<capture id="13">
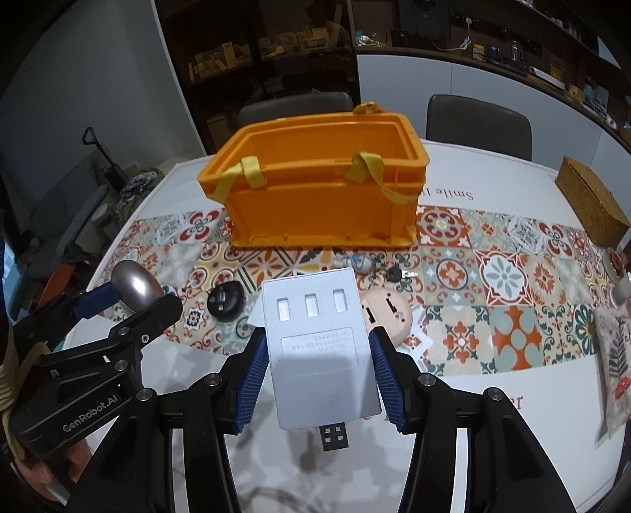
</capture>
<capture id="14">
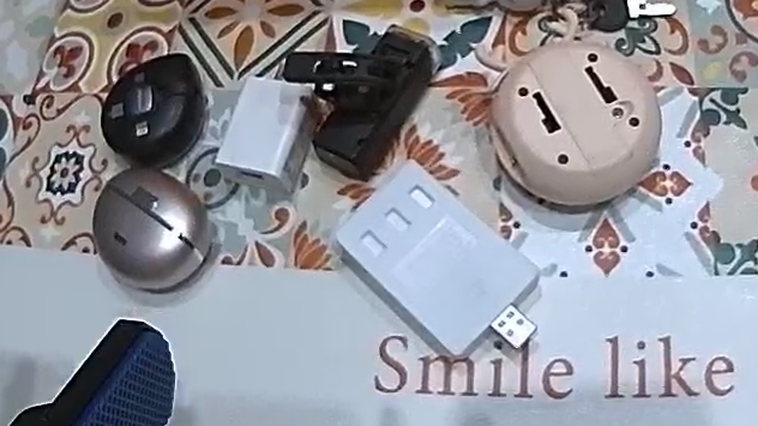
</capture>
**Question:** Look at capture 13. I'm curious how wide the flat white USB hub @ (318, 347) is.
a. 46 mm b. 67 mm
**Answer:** a

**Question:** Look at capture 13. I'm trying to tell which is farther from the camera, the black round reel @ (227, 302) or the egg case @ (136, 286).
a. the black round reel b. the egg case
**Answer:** a

